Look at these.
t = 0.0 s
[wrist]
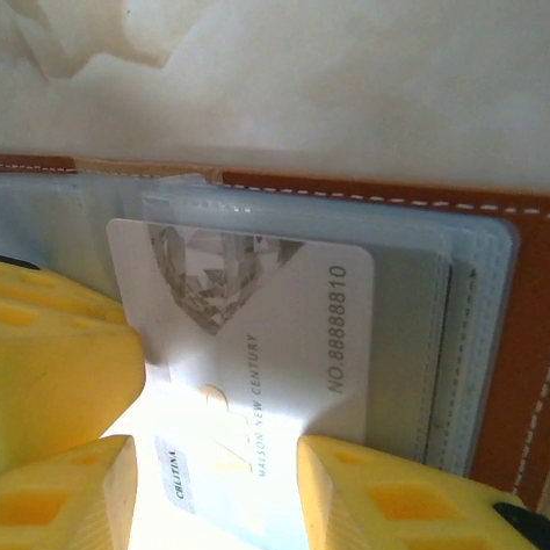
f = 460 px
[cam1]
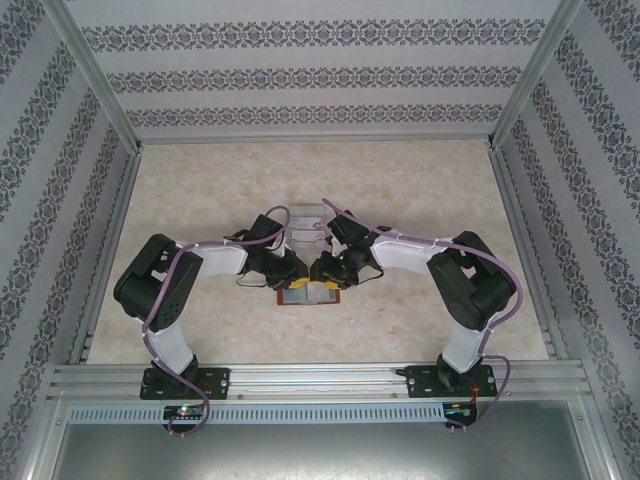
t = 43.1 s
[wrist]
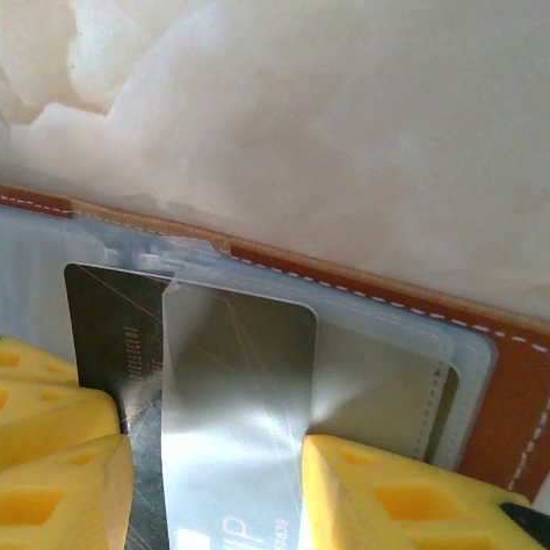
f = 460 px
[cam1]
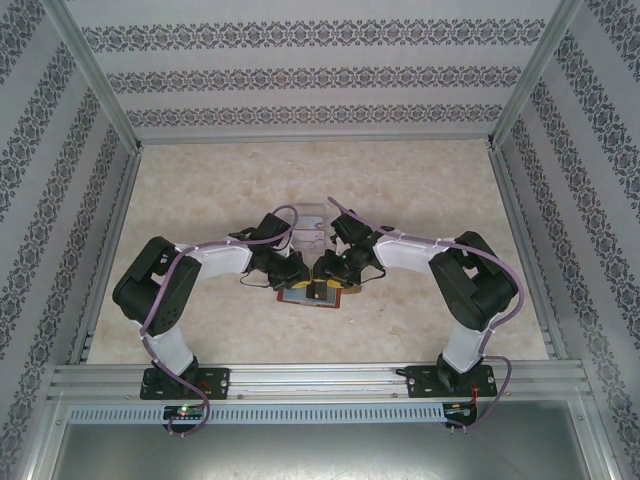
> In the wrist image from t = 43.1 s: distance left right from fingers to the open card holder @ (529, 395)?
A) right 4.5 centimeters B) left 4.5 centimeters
A) right 4.5 centimeters
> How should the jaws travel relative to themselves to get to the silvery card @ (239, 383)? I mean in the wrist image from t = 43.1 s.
right 0.4 centimeters, then up 1.5 centimeters, then forward 0.4 centimeters
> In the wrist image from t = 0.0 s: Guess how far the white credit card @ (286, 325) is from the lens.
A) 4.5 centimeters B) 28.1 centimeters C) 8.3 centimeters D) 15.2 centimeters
C) 8.3 centimeters
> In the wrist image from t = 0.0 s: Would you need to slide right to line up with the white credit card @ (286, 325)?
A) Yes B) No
A) Yes
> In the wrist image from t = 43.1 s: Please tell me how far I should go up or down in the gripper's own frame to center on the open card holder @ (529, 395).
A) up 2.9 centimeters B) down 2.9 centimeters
A) up 2.9 centimeters
